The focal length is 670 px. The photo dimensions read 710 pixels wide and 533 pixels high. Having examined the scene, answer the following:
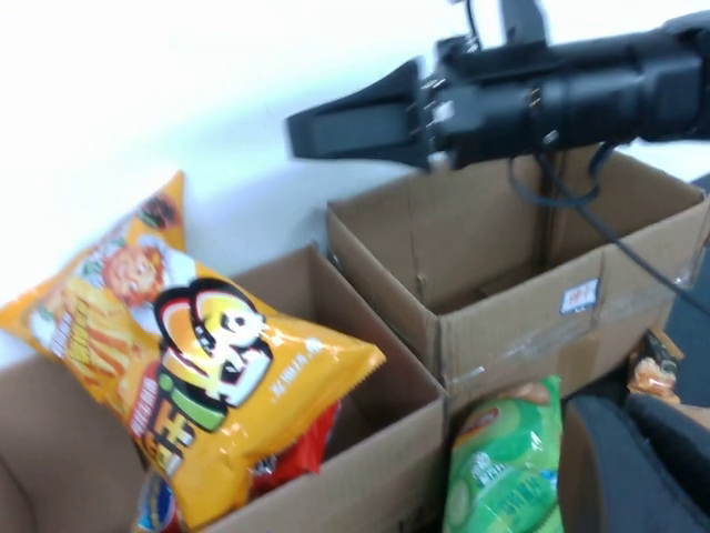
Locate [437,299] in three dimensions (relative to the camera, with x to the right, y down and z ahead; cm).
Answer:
(9.3, 2.6, 72.1)

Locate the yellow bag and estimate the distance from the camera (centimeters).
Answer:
(200, 378), 41.8 centimeters

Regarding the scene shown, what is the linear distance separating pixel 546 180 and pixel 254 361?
42.0 cm

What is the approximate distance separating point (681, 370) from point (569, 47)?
42.3 centimetres

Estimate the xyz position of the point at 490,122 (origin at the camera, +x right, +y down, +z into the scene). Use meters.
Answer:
(0.071, -0.077, 0.340)

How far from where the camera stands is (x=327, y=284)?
592 millimetres

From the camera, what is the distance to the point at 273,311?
1.461ft

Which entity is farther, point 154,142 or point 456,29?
point 456,29

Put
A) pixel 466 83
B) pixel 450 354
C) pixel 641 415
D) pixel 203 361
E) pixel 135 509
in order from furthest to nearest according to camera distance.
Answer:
pixel 135 509, pixel 450 354, pixel 203 361, pixel 466 83, pixel 641 415

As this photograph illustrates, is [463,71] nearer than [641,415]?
No

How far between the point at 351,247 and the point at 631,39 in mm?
271

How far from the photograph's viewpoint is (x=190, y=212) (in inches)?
21.21

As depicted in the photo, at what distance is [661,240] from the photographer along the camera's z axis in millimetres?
554

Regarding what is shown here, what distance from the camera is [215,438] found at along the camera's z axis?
41.6 cm

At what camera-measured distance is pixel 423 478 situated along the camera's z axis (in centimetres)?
50.1

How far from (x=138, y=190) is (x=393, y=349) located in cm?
22.8

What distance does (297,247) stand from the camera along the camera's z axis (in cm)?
61.1

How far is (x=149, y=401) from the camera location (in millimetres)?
431
